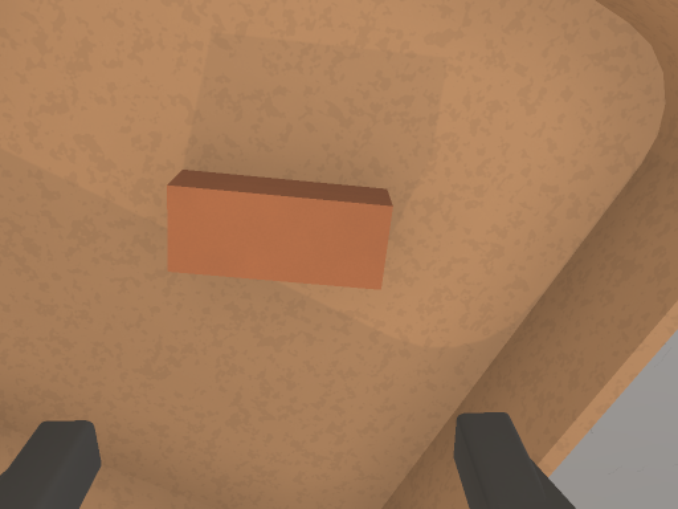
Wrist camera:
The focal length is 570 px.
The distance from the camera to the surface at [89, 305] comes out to 23.1 centimeters.
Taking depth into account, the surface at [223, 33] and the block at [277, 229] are 6.9 centimeters apart.
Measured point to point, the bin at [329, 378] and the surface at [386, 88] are 12.2 centimeters apart.
